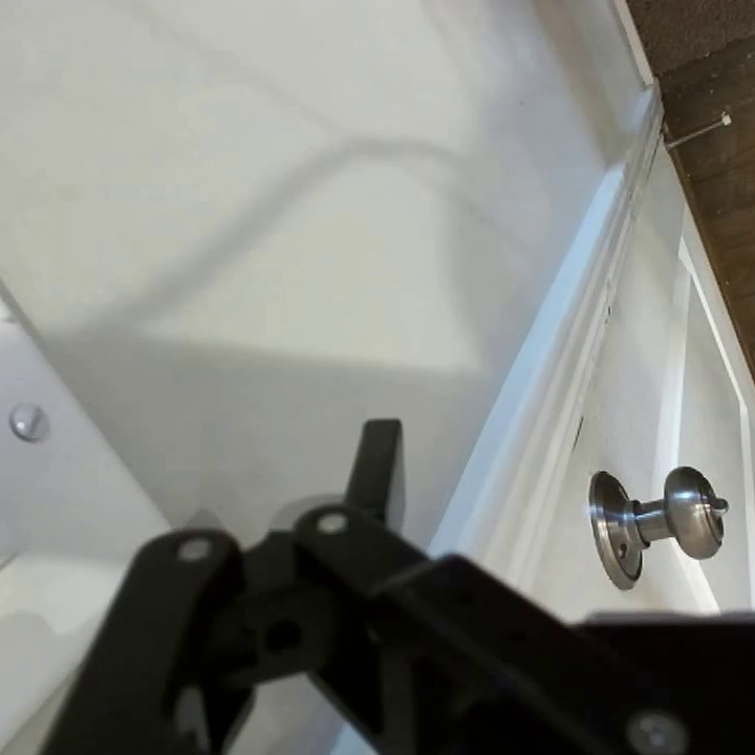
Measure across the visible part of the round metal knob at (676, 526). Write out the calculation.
Real span ≈ 7.0 cm
Endpoints: (593, 531), (722, 524)
Span in the image = √((722 − 593)² + (531 − 524)²) = 129 px
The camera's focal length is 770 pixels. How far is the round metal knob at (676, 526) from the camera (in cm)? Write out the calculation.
Depth = focal length × real span ÷ span in the image = 770 × 7.0 ÷ 129 = 41.8 cm
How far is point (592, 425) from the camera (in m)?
0.474
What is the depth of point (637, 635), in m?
0.094
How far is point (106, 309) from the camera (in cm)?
17.0
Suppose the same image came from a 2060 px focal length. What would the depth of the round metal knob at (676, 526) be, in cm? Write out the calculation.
Depth = focal length × real span ÷ span in the image = 2060 × 7.0 ÷ 129 = 111.8 cm
